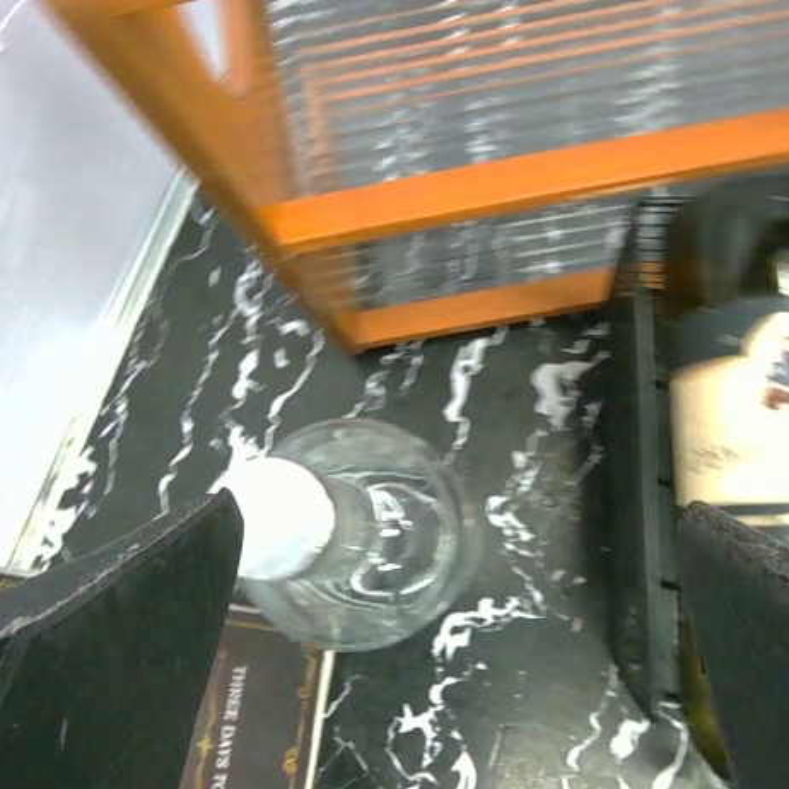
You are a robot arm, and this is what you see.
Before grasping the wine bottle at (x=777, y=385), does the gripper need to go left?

Nope.

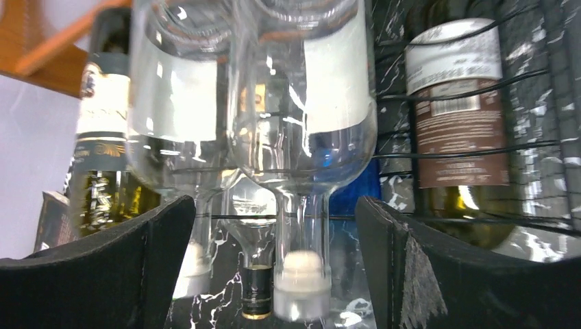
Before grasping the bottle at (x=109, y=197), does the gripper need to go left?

Yep.

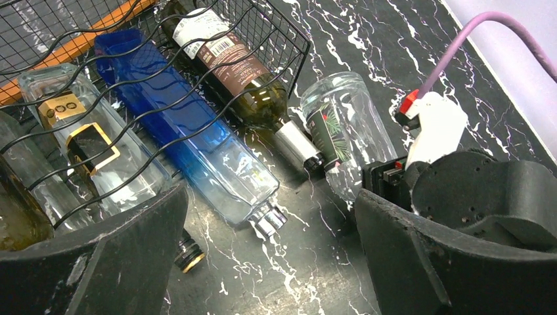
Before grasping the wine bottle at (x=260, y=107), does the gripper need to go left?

Yep.

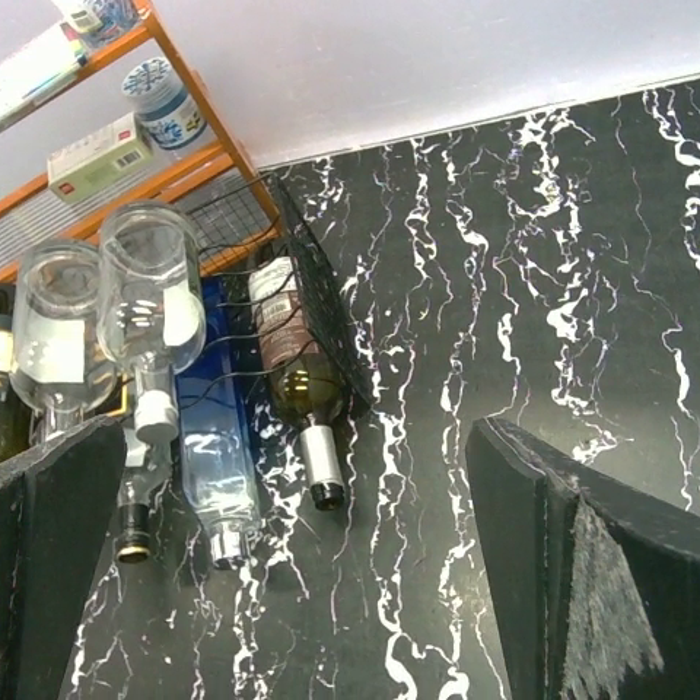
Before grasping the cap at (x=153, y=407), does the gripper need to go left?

Yep.

